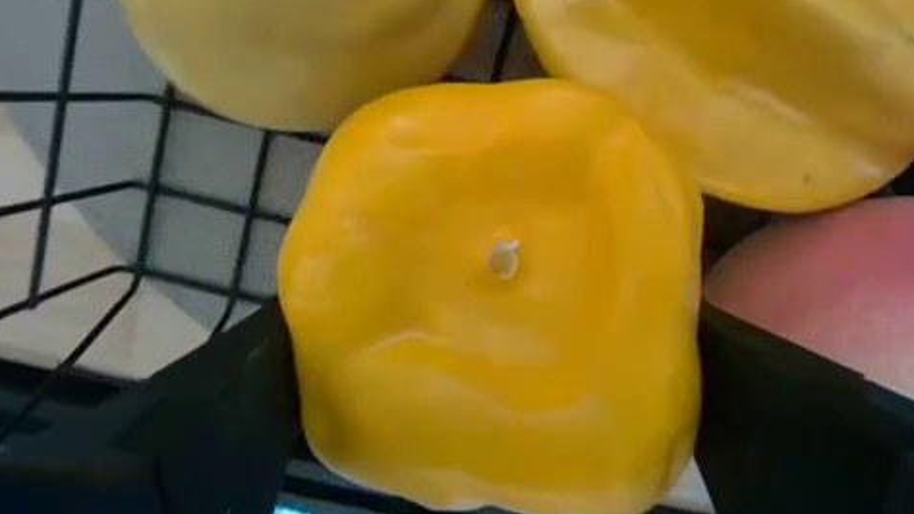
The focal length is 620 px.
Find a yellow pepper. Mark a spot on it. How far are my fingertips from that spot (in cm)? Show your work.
Where the fingertips would meet: at (486, 323), depth ≈ 10.9 cm
Yellow pepper: at (489, 277), depth ≈ 9.1 cm
Ahead = object depth − fingertip depth = 9.1 − 10.9 = -1.8 cm
Right of the fingertips ≈ -0.1 cm
Down from the fingertips ≈ -1.0 cm
Total distance = √(ahead² + right² + down²) = √((-1.8)² + (-0.1)² + (-1.0)²) = 2.1 cm
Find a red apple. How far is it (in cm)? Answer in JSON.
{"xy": [897, 283], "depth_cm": 11.7}
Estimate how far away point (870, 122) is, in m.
0.121
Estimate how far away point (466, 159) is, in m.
0.089
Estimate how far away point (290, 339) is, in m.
0.089
